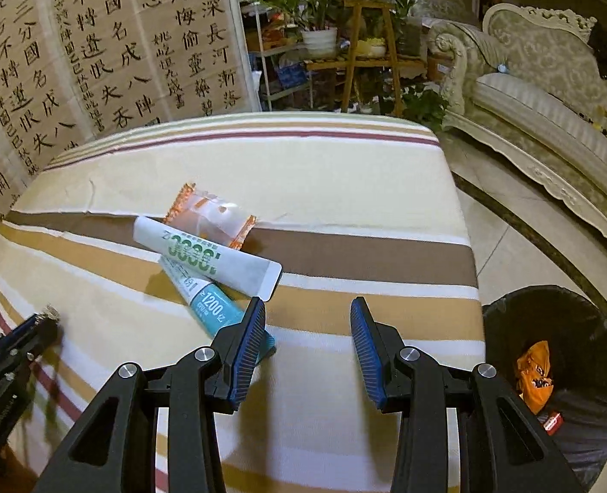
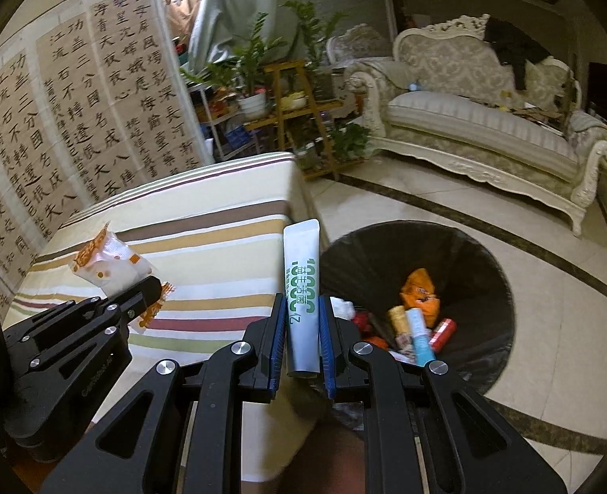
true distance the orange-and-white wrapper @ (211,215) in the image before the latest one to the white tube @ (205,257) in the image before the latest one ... 2.9 centimetres
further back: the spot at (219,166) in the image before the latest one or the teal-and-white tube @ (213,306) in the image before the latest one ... the spot at (219,166) in the image before the latest one
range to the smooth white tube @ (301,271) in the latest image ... 12.9 centimetres
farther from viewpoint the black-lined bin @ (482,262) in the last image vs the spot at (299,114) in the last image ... the spot at (299,114) in the last image
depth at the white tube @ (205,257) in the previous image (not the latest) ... 14.0 centimetres
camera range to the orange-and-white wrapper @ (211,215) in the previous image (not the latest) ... 15.5 centimetres
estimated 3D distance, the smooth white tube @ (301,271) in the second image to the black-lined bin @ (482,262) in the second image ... 26.9 centimetres
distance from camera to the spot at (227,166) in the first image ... 22.1 centimetres
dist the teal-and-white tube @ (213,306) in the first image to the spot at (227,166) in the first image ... 13.8 centimetres
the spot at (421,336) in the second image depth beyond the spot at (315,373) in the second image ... 17.0 centimetres
